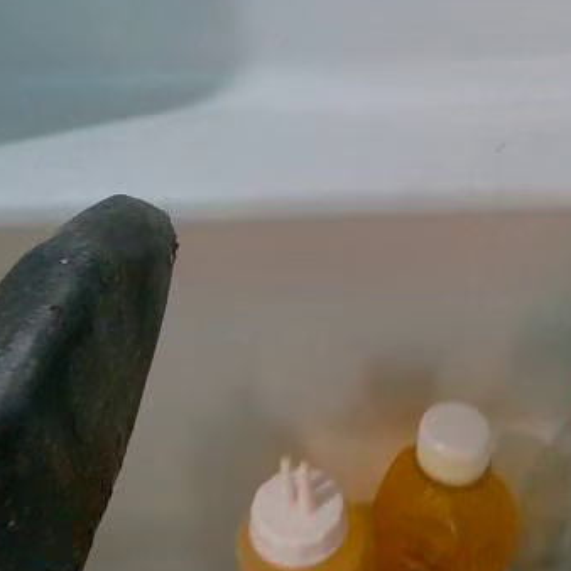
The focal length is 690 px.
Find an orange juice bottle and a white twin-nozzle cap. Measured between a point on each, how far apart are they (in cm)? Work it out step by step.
Orange juice bottle: pixel (446, 517), depth: about 25.8 cm
White twin-nozzle cap: pixel (299, 509), depth: about 25.2 cm
Offset in the image plane: about 5.6 cm
Depth offset = 25.8 - 25.2 = 0.6 cm
Straight-line distance = sqrt(offset in the image plane^2 + depth offset^2) = sqrt(5.6^2 + 0.6^2) = 5.6 cm
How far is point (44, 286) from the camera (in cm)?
6.8
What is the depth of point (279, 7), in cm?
19.0
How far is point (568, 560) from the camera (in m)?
0.290
